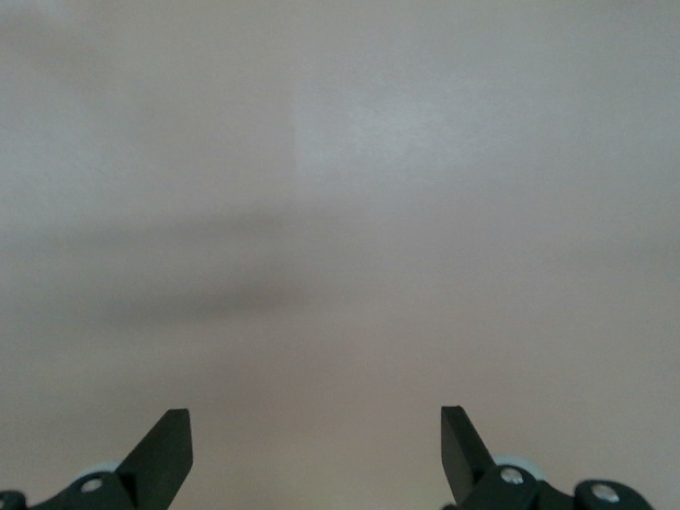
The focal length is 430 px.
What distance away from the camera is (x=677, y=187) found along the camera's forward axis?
1.965 feet

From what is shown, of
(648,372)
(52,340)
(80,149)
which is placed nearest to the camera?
(80,149)

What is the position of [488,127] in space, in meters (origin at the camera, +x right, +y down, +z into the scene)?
(0.203, -0.174, 0.575)

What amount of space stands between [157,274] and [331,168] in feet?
0.938

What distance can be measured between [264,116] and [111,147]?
0.682 ft

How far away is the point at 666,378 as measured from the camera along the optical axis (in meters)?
0.658

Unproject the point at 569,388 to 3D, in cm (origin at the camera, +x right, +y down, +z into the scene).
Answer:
(36.1, 21.0, 65.6)

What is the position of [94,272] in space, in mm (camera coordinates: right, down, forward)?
(-343, 25, 594)

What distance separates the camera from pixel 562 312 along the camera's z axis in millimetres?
630

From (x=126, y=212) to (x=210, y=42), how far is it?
25.0 centimetres

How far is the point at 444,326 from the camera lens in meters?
0.627

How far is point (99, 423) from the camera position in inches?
25.12

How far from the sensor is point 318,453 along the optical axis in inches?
26.02

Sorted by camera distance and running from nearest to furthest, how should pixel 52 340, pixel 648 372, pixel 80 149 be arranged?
pixel 80 149
pixel 52 340
pixel 648 372

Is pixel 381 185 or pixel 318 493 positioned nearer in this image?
pixel 381 185

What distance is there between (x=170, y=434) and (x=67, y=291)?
1.873ft

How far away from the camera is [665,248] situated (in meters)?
0.615

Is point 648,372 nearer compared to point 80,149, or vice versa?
point 80,149

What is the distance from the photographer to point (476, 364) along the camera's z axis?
64.1cm

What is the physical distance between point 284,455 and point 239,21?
624 mm

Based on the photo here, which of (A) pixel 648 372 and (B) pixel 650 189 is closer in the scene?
(B) pixel 650 189

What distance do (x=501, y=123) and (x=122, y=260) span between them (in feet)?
1.827

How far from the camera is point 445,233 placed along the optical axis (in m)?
0.600
